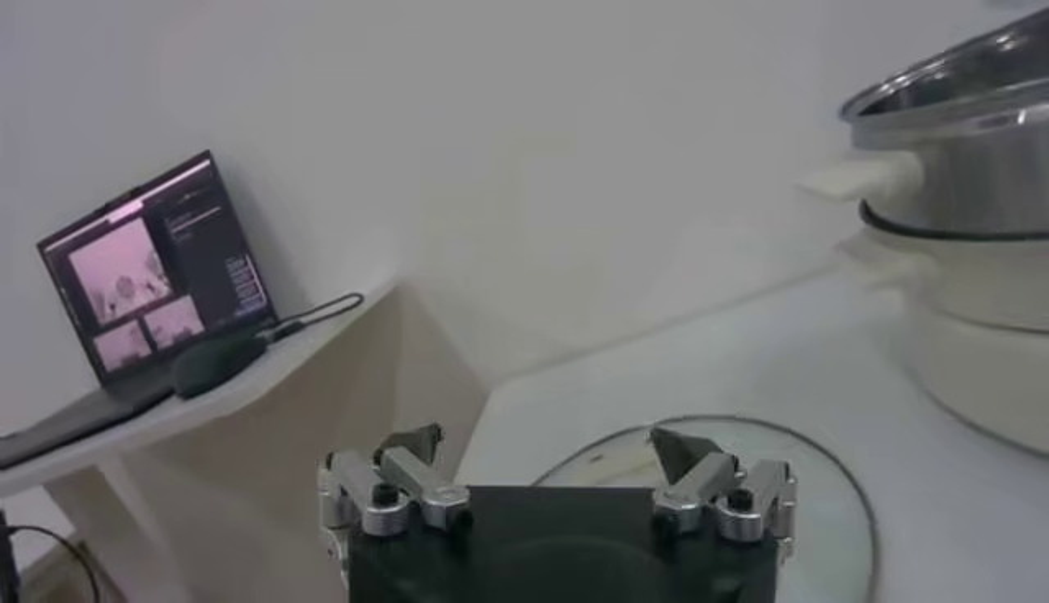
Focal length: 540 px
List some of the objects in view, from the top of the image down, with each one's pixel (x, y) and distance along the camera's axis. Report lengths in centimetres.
black laptop: [166, 266], 77.1 cm
white steamer pot: [1005, 284], 27.8 cm
round glass lid: [833, 559], 31.5 cm

